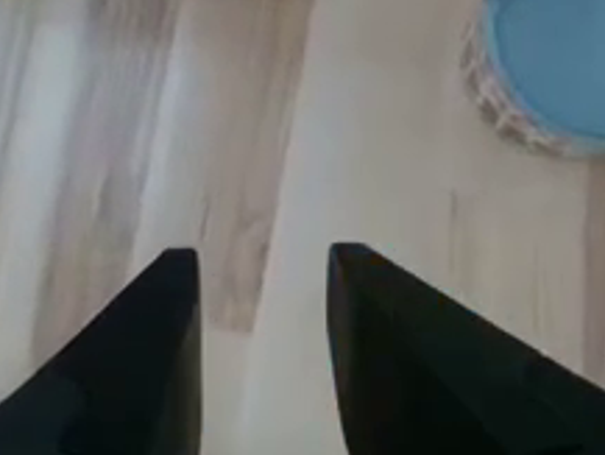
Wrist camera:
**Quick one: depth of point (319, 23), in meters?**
Depth: 0.293 meters.

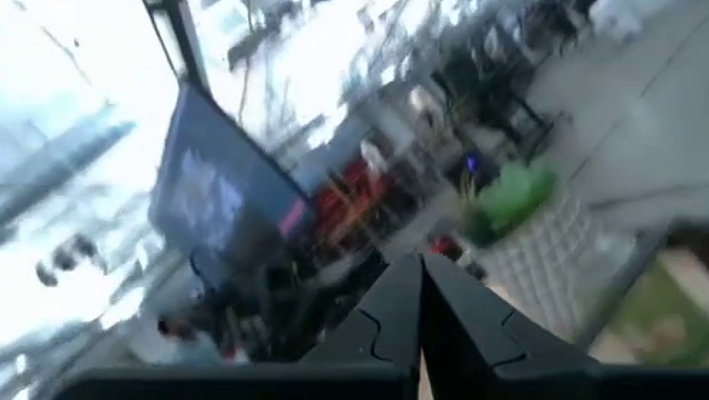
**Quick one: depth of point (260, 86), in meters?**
Depth: 3.493 meters.

